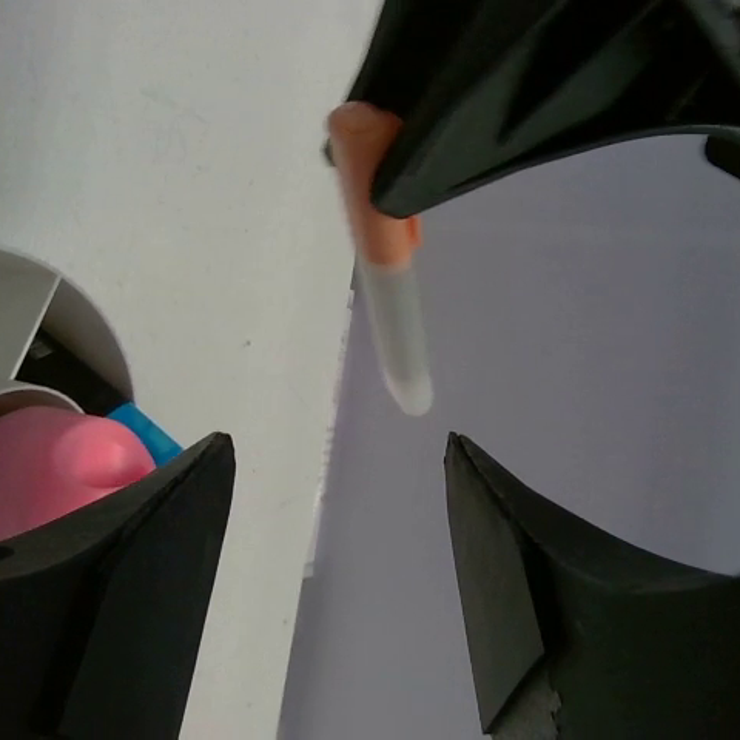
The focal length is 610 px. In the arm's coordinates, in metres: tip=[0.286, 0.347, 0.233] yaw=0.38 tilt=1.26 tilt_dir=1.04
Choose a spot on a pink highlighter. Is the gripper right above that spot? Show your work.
Pink highlighter: pixel (45, 461)
Where the gripper would land: (37, 396)
Offset right in the picture: about -0.022 m
Offset up in the picture: about -0.009 m
Picture right, in the arm's axes = (cos(yaw), sin(yaw)) = (cos(0.38), sin(0.38)) = (0.929, 0.371)
Picture up, in the arm's axes = (-sin(yaw), cos(yaw)) = (-0.371, 0.929)
Move = offset right * picture right + offset up * picture up = -0.022 * (0.929, 0.371) + (-0.009) * (-0.371, 0.929) = (-0.017, -0.017) m
Goal = tip + move = (0.286, 0.347) + (-0.017, -0.017) = (0.269, 0.330) m
Distance to move = sqrt((-0.017)^2 + (-0.017)^2) = 0.024 m
Lined up (within 0.02 m)? 0.024 >= 0.02, so no
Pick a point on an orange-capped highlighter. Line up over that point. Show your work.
Orange-capped highlighter: pixel (364, 130)
Where the gripper would land: (37, 396)
Offset right in the picture: about 0.026 m
Offset up in the picture: about 0.076 m
Picture right, in the arm's axes = (cos(yaw), sin(yaw)) = (cos(0.38), sin(0.38)) = (0.929, 0.371)
Picture up, in the arm's axes = (-sin(yaw), cos(yaw)) = (-0.371, 0.929)
Move = offset right * picture right + offset up * picture up = 0.026 * (0.929, 0.371) + 0.076 * (-0.371, 0.929) = (-0.004, 0.080) m
Goal = tip + move = (0.286, 0.347) + (-0.004, 0.080) = (0.282, 0.427) m
Distance to move = sqrt((-0.004)^2 + 0.080^2) = 0.080 m
Lined up already (within 0.02 m)? 0.080 >= 0.02, so no
